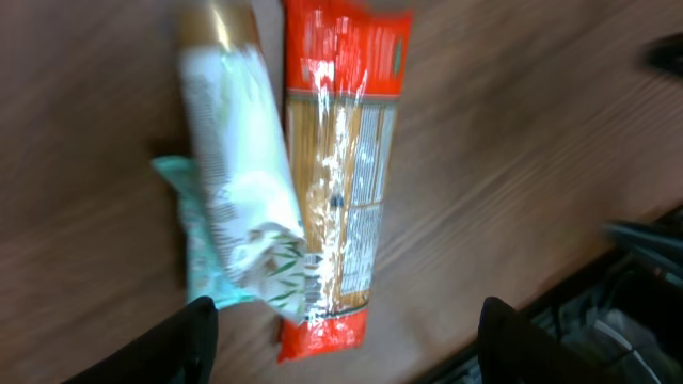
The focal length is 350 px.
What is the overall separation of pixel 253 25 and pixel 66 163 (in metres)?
0.155

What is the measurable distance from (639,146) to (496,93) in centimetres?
22.3

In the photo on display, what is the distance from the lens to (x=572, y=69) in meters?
0.327

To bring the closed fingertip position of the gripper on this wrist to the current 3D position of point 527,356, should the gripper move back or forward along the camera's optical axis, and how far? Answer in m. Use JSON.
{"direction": "back", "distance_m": 0.026}

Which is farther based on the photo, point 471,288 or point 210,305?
point 471,288

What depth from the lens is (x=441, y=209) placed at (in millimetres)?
340

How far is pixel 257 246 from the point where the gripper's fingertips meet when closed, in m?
0.148

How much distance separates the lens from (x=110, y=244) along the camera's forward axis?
257mm

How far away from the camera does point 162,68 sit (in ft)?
0.742

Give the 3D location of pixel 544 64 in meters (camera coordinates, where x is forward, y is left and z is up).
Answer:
(0.315, -0.185, 0.118)

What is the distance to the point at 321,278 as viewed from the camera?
0.921ft

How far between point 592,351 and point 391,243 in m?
0.328

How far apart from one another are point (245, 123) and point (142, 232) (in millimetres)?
129

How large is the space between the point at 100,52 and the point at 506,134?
1.084 feet

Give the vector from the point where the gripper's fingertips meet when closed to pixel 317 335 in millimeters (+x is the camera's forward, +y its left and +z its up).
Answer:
(204, 21, -89)

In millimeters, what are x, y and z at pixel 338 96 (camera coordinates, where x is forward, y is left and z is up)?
(234, 3, 65)

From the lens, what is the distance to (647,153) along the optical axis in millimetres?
403

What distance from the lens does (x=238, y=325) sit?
1.042 feet

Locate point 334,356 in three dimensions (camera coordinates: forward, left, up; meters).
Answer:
(0.369, 0.009, -0.175)

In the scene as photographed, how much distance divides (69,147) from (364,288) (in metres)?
0.243

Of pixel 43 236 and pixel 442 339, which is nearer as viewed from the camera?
pixel 43 236

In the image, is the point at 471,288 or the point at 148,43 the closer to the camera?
the point at 148,43

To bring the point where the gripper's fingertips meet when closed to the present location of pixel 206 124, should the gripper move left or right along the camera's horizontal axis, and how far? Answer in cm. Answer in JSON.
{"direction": "left", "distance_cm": 7.8}

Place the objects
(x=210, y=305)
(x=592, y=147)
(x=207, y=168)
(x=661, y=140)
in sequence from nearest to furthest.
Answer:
1. (x=210, y=305)
2. (x=207, y=168)
3. (x=592, y=147)
4. (x=661, y=140)

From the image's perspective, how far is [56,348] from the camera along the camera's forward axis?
273mm

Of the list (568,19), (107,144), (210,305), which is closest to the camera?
(210,305)

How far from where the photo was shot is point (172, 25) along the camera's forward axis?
8.61 inches
